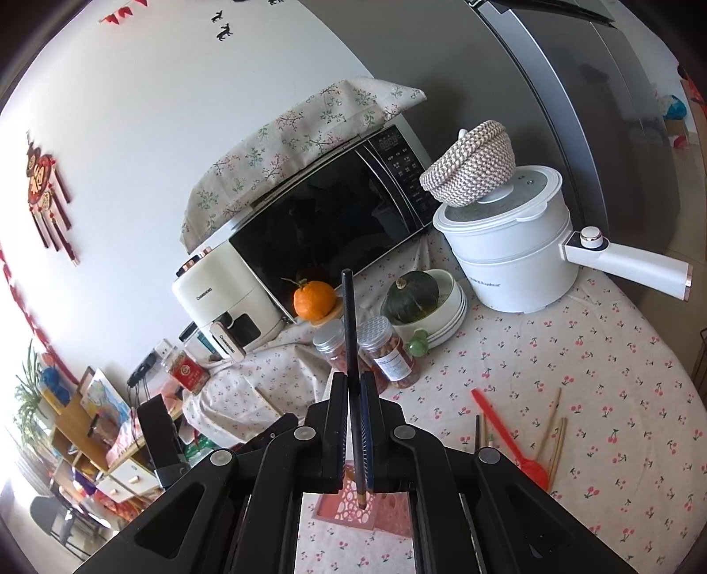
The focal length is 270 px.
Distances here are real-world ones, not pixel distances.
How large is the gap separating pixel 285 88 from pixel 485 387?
3.253ft

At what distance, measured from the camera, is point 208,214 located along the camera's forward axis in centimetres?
46.0

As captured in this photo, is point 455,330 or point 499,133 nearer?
point 499,133

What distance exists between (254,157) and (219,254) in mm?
267

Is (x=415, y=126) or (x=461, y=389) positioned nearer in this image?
(x=461, y=389)

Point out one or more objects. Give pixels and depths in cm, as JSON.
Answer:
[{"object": "black chopstick", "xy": [349, 327], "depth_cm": 13.3}]

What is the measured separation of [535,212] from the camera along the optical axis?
0.864 ft

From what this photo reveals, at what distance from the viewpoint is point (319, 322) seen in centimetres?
51.4

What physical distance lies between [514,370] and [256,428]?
69.3 centimetres

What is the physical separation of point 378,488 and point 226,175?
0.574 metres

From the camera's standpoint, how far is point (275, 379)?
0.665 metres

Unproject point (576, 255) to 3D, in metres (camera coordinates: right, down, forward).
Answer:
(0.301, -0.075, 0.275)

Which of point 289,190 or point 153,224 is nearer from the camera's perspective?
point 289,190

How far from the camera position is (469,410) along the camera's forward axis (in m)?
0.331

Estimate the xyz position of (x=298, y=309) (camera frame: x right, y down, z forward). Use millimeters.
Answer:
(-108, -1, 510)

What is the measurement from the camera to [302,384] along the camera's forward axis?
2.272ft

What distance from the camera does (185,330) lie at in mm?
735

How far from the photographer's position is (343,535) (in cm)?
27.2
